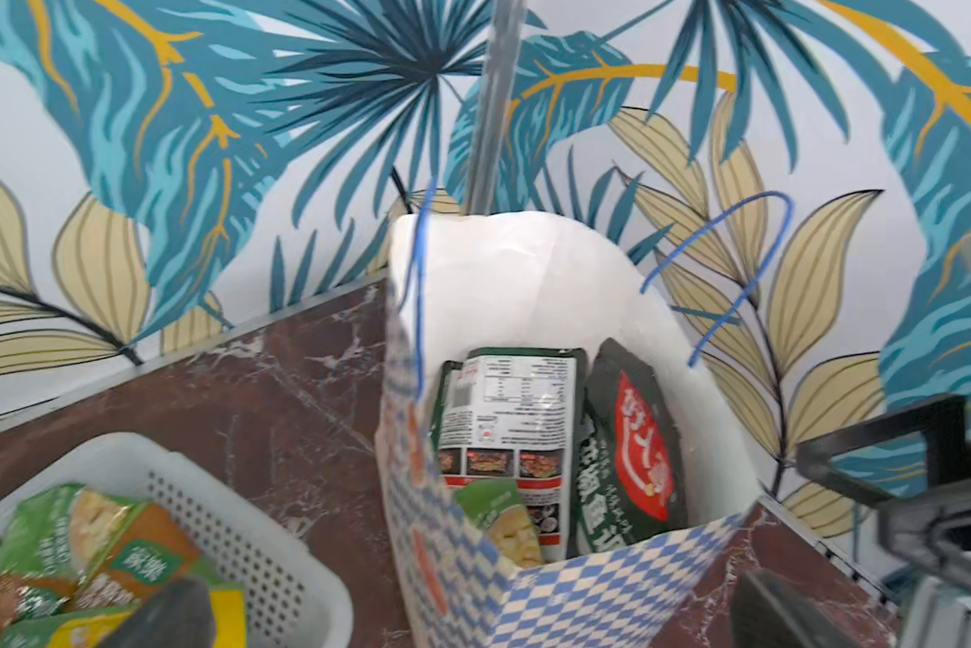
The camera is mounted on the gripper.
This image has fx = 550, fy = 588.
**Question:** Pushed sideways the long way to the frame's border, which border does the packet at x=66, y=524 hit, right or left?
**Answer:** right

**Question:** If I draw an arrow from the gripper to the packet at x=66, y=524, does it point right or left?
**Answer:** left

